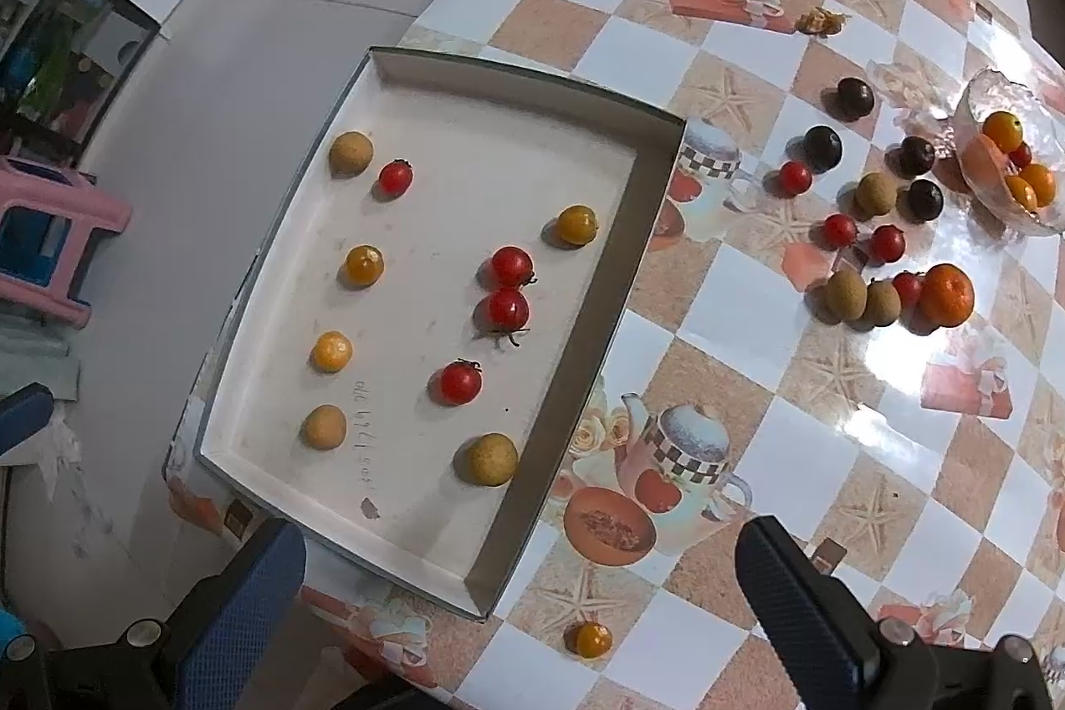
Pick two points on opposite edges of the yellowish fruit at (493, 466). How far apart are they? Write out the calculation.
Real span: about 2.7 cm
Edges: (493, 433), (493, 486)
Span in pixels = 486 - 433 = 53 px
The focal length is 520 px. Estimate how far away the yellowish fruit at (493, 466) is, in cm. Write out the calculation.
Depth = focal length * real span / span in pixels = 520 * 2.7 / 53 = 26.5 cm
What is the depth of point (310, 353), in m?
0.302
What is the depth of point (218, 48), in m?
1.036
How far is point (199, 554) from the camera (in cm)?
95.0
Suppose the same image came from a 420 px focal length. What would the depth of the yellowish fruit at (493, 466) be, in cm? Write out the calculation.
Depth = focal length * real span / span in pixels = 420 * 2.7 / 53 = 21.4 cm
